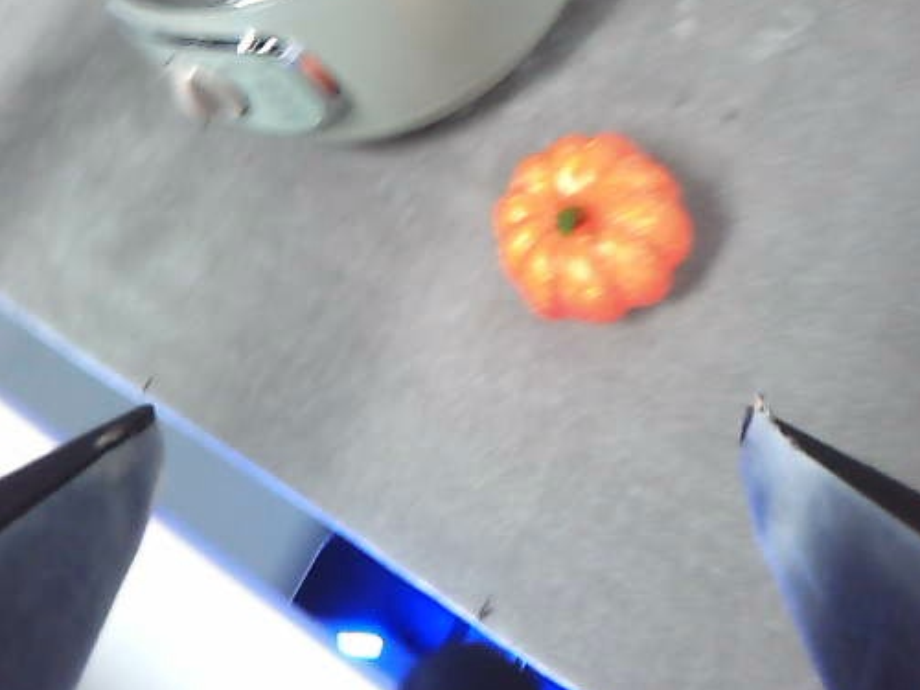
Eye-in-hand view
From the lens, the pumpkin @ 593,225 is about 336 mm away.
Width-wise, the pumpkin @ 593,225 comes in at 79 mm.
